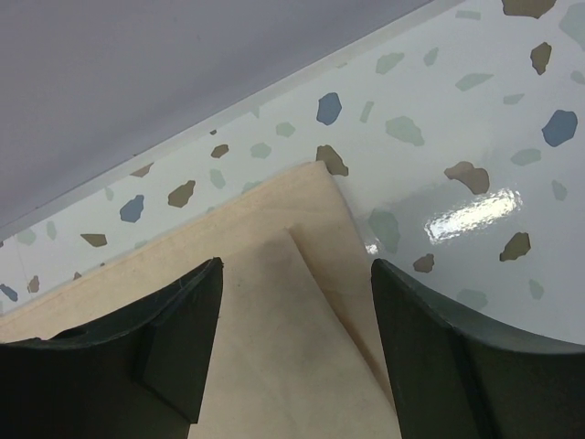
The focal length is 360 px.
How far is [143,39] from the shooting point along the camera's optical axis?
0.140m

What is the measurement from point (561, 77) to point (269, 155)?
0.137m

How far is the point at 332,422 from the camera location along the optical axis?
17.4cm

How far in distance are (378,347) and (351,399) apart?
0.095ft

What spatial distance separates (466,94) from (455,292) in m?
0.091

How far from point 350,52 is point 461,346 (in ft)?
0.509

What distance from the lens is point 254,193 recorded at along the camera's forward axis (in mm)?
187

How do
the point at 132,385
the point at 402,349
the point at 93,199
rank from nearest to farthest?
the point at 132,385 < the point at 402,349 < the point at 93,199

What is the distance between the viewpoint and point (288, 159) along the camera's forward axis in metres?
0.183

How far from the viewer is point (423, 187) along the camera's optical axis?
0.548ft

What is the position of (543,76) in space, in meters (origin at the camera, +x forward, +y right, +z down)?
(0.157, 0.108, -0.066)

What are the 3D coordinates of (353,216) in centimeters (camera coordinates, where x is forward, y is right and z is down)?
(17.4, 2.6, -0.4)

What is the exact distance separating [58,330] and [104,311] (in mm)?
34

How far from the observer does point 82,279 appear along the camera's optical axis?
21.1 centimetres

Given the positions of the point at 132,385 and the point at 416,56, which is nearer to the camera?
the point at 132,385

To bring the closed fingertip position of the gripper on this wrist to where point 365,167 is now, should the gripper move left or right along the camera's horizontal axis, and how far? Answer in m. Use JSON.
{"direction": "right", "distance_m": 0.033}

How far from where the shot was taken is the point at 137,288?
0.202 m

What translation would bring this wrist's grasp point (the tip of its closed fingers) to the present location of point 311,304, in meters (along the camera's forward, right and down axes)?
(0.027, 0.007, 0.021)

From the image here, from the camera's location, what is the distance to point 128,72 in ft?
0.505

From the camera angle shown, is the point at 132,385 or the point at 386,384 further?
the point at 386,384

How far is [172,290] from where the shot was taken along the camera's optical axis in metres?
0.106

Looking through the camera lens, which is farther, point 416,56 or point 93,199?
point 93,199

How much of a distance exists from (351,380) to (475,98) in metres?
0.144

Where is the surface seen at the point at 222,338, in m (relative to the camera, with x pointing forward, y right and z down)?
(0.189, -0.041, 0.060)

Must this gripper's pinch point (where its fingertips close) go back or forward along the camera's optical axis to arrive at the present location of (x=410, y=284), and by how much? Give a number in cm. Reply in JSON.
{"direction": "back", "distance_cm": 3.9}

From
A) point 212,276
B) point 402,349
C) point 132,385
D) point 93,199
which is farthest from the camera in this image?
point 93,199

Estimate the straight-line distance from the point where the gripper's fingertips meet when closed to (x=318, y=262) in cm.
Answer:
3.0
